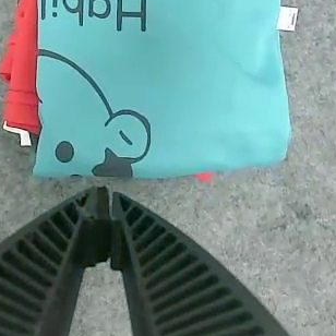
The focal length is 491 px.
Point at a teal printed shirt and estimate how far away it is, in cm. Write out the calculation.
Pixel: (159, 24)
Endpoints: (40, 22), (276, 20)
Size in the image = sqrt((276 - 40)^2 + (22 - 20)^2) = 236 px
Physical size ≈ 13.7 cm
Depth = focal length * physical size / size in the image = 491 * 13.7 / 236 = 28.5 cm
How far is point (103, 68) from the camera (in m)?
0.267
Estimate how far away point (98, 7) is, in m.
0.271
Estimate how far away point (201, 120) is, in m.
0.275
